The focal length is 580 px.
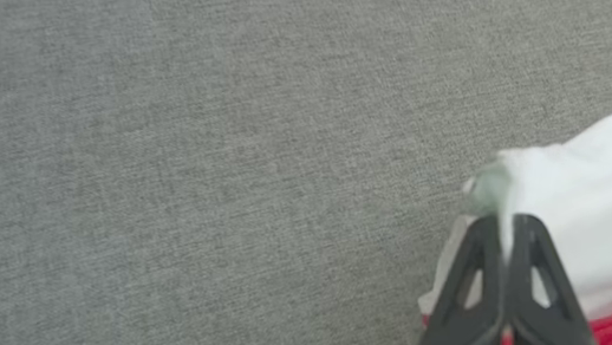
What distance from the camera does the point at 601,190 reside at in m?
0.110

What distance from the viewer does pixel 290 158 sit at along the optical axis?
0.206m

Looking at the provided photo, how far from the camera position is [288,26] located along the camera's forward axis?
9.03 inches

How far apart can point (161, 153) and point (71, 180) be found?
0.027m

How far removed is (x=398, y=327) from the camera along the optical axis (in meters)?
0.181

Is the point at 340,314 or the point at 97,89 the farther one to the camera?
the point at 97,89

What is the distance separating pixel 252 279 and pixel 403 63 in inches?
3.78

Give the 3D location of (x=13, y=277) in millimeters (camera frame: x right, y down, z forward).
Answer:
(-82, 31, 196)

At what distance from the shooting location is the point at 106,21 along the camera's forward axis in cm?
23.3

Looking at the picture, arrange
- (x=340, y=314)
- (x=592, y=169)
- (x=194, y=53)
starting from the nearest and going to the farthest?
(x=592, y=169), (x=340, y=314), (x=194, y=53)

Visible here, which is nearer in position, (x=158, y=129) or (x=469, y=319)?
(x=469, y=319)

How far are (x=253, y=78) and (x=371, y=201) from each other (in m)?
0.062

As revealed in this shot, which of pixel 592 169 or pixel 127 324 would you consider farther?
pixel 127 324

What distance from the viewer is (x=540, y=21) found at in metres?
0.226

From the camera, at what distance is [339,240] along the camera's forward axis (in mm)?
193

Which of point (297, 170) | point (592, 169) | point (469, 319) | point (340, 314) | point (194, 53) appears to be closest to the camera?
point (469, 319)

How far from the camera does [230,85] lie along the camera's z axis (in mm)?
219

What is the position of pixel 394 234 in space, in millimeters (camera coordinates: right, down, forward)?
(29, 20, 192)

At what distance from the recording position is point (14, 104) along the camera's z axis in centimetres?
22.0

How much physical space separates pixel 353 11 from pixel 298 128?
0.056 m

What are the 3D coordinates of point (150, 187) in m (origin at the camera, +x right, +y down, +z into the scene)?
(-0.047, 0.005, 0.205)

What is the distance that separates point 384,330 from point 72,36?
0.149 m

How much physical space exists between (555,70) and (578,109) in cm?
1.9
